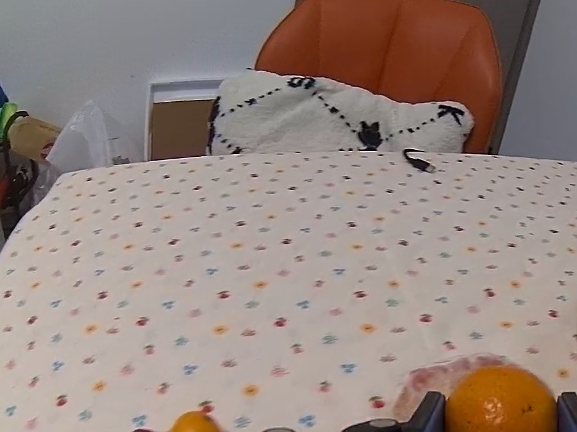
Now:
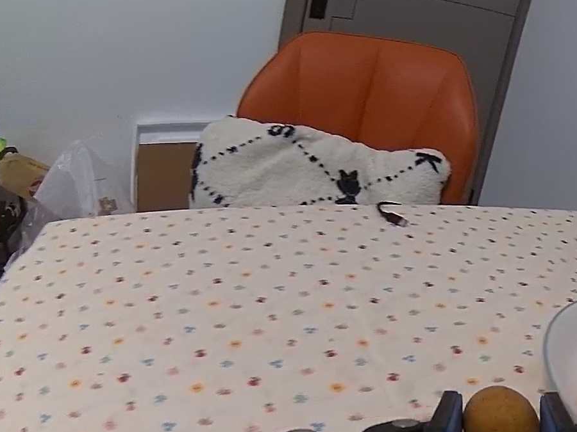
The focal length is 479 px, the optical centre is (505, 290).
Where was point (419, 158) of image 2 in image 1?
[442, 110]
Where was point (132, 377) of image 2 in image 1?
[151, 320]
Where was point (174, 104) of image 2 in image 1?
[189, 62]
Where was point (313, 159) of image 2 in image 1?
[334, 111]
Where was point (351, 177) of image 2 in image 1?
[372, 129]
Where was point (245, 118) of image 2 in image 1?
[264, 71]
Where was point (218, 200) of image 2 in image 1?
[237, 151]
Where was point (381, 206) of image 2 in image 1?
[407, 152]
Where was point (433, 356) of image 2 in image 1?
[466, 299]
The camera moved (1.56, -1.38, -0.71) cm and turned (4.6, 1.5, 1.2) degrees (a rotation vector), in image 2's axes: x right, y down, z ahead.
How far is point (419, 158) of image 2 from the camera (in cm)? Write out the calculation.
In image 1: (442, 110)
Lens distortion: too large to triangulate
Estimated depth ≈ 82.2 cm
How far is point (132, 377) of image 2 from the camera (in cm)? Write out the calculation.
In image 1: (151, 320)
Lens distortion: too large to triangulate
Estimated depth ≈ 22.4 cm
